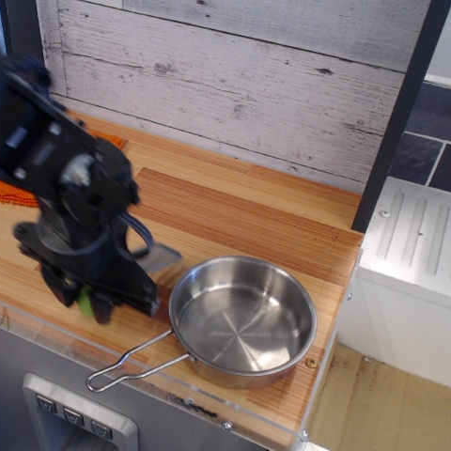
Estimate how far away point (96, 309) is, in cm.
37.2
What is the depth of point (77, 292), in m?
0.409
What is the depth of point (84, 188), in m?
0.255
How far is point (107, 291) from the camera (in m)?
0.356
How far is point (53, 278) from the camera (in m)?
0.365
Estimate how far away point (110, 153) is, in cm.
29.4
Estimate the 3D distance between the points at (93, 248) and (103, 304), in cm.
6.1
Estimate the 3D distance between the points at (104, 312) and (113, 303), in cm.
1.4
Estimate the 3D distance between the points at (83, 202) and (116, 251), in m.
0.096
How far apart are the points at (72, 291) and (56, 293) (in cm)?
1.3
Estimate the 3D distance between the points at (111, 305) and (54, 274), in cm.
4.3
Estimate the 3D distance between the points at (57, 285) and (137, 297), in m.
0.062
